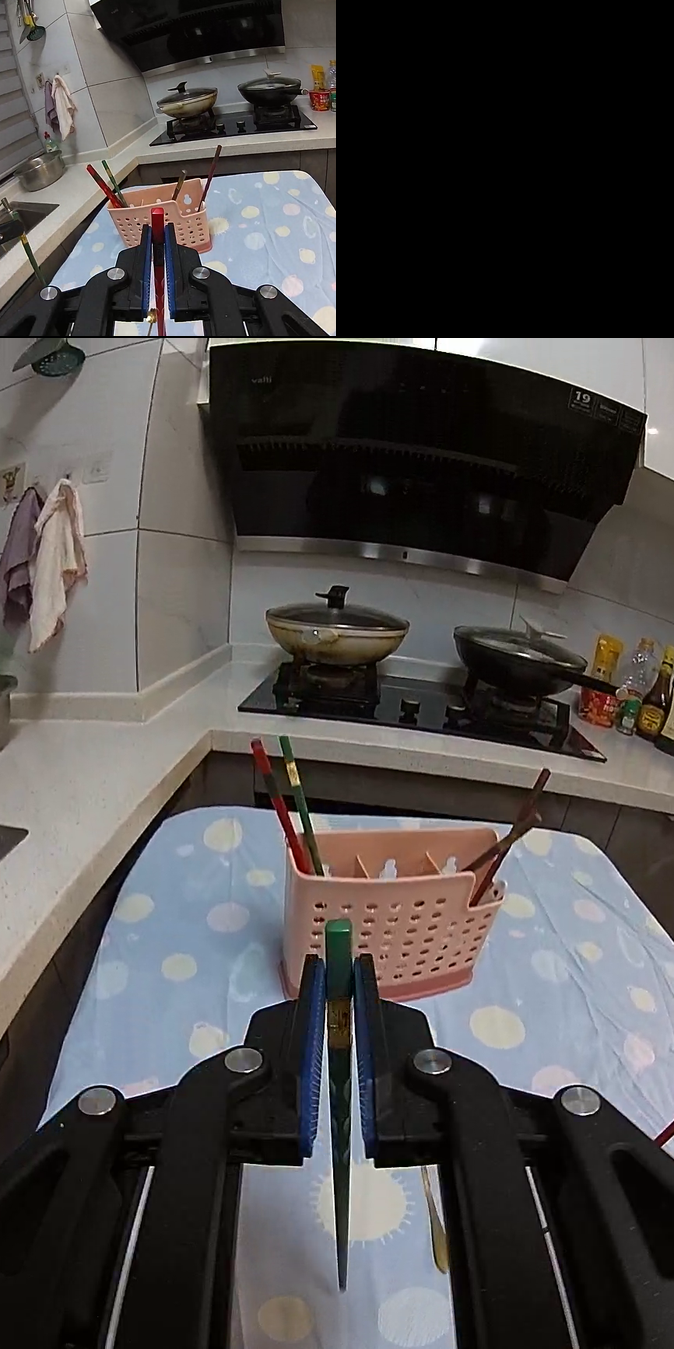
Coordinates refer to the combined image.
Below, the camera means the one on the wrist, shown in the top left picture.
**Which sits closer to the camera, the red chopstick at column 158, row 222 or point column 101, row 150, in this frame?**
red chopstick at column 158, row 222

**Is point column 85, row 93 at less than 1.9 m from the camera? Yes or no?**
yes

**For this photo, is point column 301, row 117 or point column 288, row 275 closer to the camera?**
point column 288, row 275

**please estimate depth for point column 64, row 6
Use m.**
0.718

